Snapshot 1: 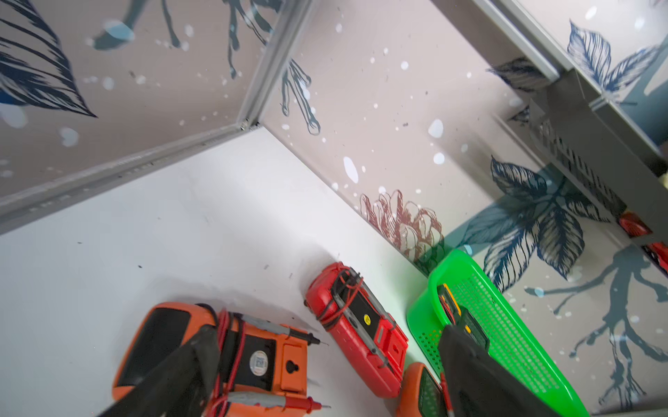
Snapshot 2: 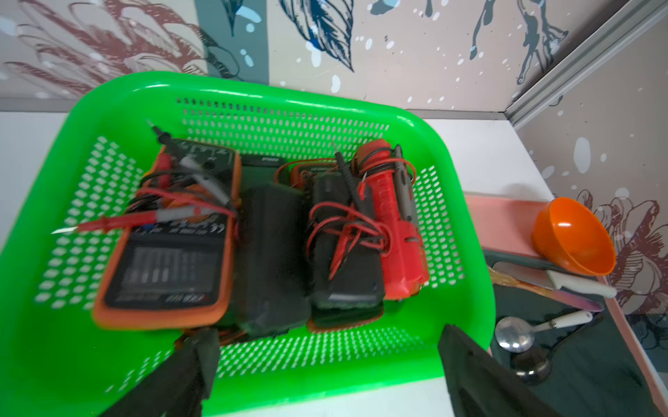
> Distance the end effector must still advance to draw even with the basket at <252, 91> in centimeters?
Roughly 21.5 cm ahead of the tips.
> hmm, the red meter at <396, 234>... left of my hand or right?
Pretty sure it's right.
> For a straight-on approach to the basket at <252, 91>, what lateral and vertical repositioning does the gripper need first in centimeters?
Jog 8.3 cm left and 7.5 cm up.
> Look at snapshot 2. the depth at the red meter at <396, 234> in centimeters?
It's roughly 23.7 cm from the lens.
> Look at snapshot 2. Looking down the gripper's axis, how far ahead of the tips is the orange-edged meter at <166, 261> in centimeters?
Approx. 7.5 cm.
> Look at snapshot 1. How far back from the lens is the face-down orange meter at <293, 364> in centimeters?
About 25.3 cm from the camera.
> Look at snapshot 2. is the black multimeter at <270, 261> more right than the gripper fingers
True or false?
false
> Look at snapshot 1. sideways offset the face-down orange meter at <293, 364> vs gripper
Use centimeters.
For the face-down orange meter at <293, 364>: 4.0 cm left.
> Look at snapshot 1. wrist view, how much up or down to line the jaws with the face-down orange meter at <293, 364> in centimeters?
A correction of 17.2 cm down.
